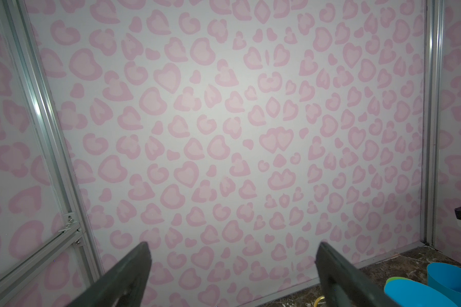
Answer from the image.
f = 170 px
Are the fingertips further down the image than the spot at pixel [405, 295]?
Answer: No.
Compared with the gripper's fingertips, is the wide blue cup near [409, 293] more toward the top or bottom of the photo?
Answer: The wide blue cup near [409, 293] is closer to the bottom edge than the gripper's fingertips.
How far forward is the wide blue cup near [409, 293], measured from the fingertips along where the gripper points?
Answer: 7.1 centimetres ahead.
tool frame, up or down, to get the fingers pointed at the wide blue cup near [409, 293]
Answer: It's down in the gripper's frame.
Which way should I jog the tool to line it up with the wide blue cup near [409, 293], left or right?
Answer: Confirmed: right.
